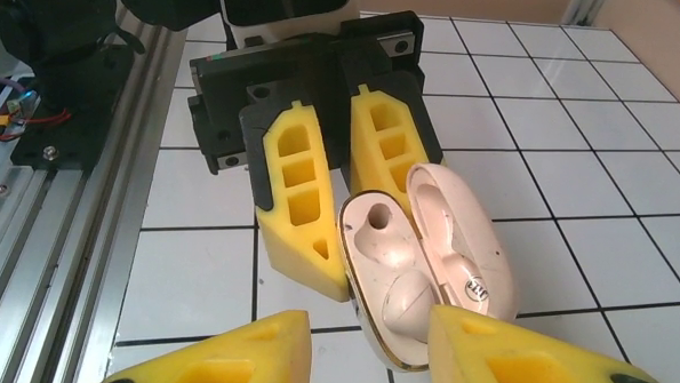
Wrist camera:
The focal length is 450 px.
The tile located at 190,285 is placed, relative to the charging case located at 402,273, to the left in this shot.
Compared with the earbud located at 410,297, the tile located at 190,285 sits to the left in the photo.
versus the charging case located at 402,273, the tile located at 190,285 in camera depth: farther
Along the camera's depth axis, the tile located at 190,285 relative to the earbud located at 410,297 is farther.
